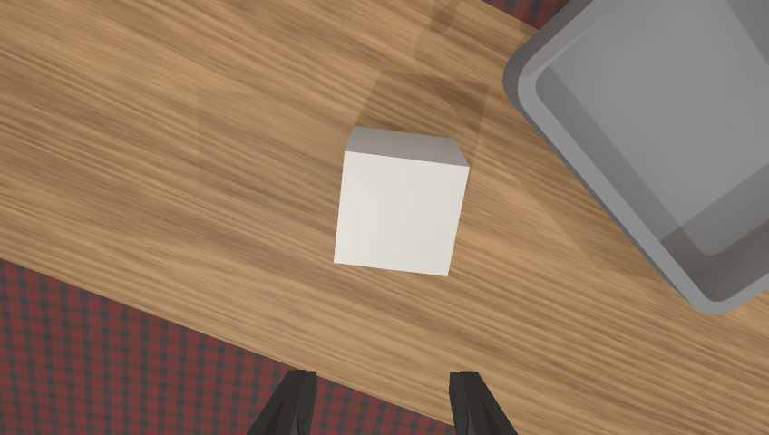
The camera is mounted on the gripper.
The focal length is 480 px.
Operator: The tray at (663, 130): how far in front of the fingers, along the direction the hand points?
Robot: around 5.6 in
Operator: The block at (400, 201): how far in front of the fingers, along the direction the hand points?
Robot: around 3.8 in
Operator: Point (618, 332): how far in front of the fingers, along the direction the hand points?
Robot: around 5.8 in
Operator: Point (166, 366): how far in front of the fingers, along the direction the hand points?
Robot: around 5.9 in
